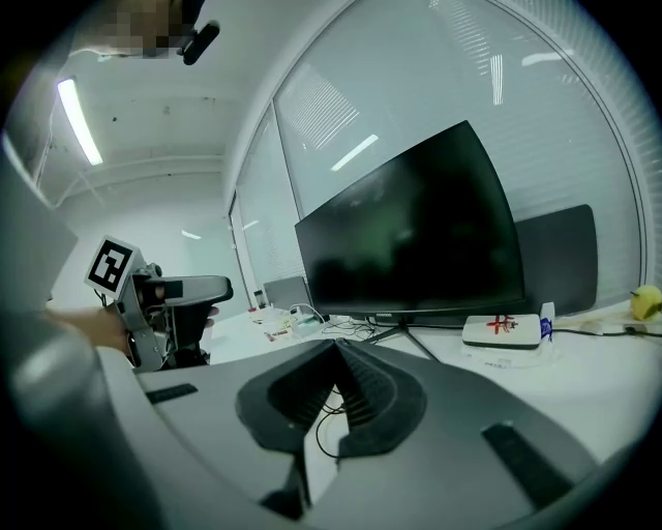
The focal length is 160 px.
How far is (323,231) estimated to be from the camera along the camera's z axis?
1.628ft

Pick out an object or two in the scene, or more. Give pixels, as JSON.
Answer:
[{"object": "white box", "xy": [502, 330]}]

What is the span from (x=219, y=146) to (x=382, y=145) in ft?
11.19

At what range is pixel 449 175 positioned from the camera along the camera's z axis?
0.23m

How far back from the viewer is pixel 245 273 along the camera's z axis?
2.23 m

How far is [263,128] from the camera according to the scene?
105.6 centimetres

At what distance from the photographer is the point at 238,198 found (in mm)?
1767

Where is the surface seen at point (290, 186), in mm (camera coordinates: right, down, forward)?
(-264, -452, 860)

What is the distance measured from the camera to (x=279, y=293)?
1.18 meters

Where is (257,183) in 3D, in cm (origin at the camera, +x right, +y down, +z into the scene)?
(-70.3, -71.7, 124.8)

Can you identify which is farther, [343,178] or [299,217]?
[299,217]

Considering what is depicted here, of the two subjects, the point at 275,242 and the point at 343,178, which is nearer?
the point at 343,178

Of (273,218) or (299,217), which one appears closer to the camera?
(299,217)

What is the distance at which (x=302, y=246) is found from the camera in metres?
0.59

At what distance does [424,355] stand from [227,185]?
3.10 m

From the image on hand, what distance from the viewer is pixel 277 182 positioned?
0.97 meters

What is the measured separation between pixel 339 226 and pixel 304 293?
56.8cm

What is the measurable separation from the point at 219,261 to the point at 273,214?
6.529ft
